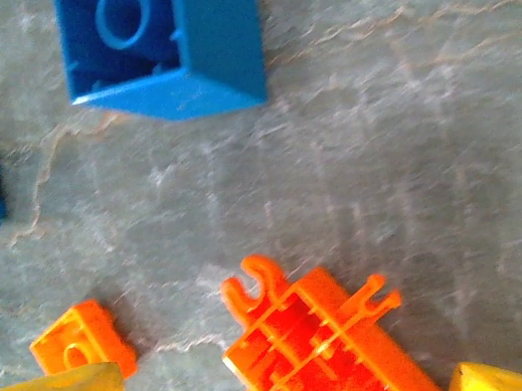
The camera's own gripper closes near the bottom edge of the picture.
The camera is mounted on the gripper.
Operator: Does the TCP fall short of the orange lego at <316, 363> after 30 mm along its heading?
Robot: no
Operator: How far apart sideways are the gripper tips and the orange lego at <316, 363>, and in what direction, in millimeters?
Robot: Approximately 8 mm to the right.
